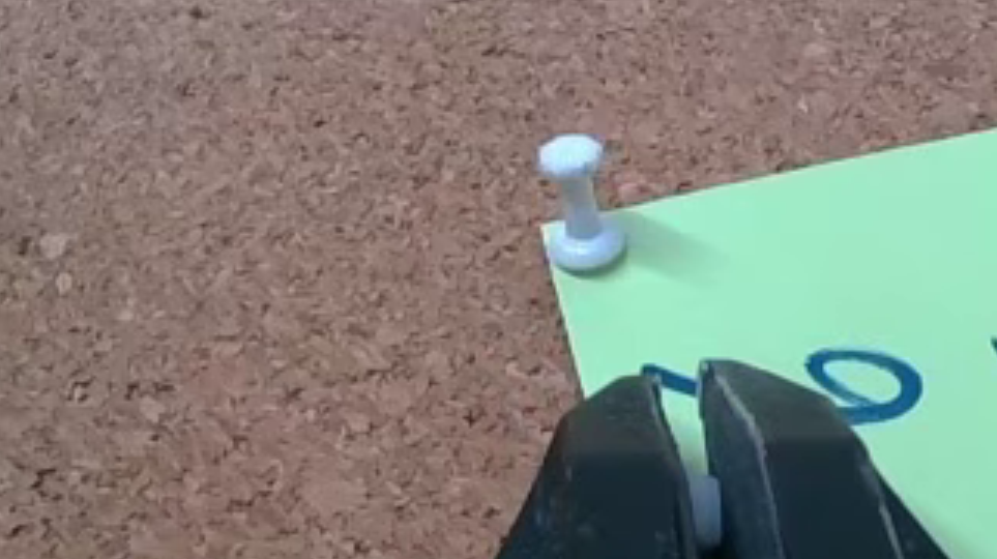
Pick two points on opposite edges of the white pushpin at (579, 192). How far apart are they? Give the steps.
Physical size ≈ 1.4 cm
Edge pixels: (574, 134), (588, 270)
Size in the image = √((588 - 574)² + (270 - 134)²) = 137 px
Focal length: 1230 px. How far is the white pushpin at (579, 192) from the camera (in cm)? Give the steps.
Depth = focal length · physical size / size in the image = 1230 · 1.4 / 137 = 12.6 cm
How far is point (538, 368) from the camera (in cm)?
12.0
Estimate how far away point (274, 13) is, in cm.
16.6
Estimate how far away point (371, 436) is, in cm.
11.8
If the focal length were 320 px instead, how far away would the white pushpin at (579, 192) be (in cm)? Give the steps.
Depth = focal length · physical size / size in the image = 320 · 1.4 / 137 = 3.3 cm
